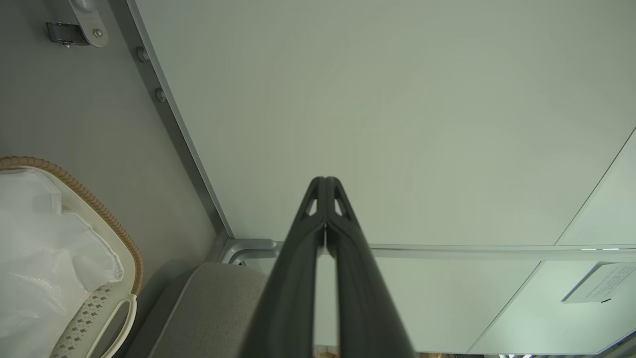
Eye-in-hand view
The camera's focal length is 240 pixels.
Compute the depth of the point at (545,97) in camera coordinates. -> 0.500 metres, roughly.
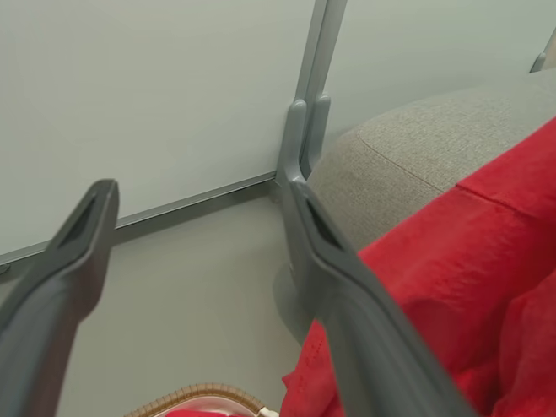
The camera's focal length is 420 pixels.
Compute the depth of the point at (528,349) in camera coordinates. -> 0.184 metres, roughly.
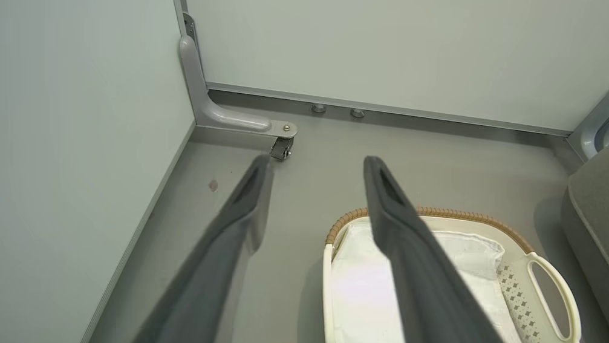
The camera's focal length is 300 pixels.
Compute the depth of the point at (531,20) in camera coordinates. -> 0.519 metres, roughly.
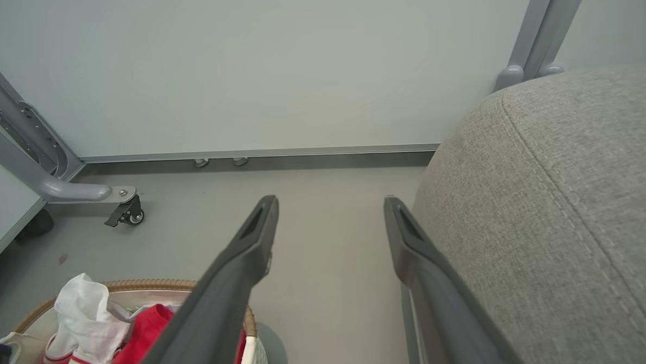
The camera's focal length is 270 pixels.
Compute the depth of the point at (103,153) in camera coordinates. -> 0.616 metres, roughly.
